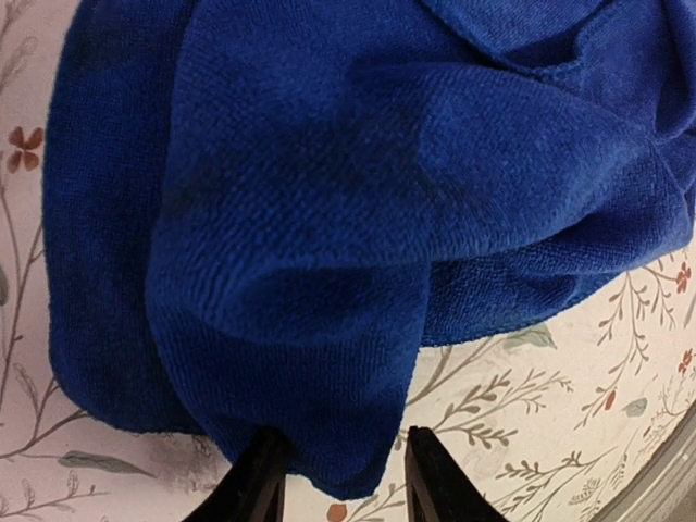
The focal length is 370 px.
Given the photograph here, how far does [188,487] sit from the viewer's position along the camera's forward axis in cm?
9.6

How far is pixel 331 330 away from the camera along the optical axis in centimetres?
7.5

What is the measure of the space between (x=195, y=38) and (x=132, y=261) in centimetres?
5.3

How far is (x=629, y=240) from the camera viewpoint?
8.6 centimetres

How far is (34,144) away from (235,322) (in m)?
0.076

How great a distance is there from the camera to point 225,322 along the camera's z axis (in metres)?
0.064

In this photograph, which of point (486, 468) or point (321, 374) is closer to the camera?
point (321, 374)

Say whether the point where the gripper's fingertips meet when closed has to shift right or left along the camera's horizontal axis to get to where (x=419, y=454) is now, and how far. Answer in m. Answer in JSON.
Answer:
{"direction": "right", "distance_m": 0.017}

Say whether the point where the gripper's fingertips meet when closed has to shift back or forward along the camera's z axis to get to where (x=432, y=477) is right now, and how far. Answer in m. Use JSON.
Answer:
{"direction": "back", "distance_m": 0.026}

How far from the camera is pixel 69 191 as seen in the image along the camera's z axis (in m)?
0.075

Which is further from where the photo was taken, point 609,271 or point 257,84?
point 609,271

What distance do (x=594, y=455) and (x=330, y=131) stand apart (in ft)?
0.642

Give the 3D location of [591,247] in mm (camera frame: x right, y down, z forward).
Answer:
(70, -2, 89)

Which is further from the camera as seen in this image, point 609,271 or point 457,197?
point 609,271

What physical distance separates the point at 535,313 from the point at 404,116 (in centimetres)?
7.5

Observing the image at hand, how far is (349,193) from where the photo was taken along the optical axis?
60 mm

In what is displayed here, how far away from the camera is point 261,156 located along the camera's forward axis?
5.9 centimetres

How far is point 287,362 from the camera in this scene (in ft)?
0.258

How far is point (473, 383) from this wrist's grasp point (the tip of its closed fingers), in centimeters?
4.7

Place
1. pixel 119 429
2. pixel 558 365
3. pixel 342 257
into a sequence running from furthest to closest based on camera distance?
pixel 558 365 > pixel 119 429 > pixel 342 257

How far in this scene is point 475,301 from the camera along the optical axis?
0.095m

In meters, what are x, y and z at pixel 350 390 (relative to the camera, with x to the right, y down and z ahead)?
(0.002, 0.032, 0.085)

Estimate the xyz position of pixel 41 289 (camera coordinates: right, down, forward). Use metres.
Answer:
(-0.083, 0.009, 0.078)

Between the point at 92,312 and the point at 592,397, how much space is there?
7.37 inches

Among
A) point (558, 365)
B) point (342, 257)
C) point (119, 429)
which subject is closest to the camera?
point (342, 257)

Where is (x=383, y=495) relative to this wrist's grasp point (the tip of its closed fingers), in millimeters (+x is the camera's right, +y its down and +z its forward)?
(13, 33, 18)

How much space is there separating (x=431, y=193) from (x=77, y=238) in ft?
0.275
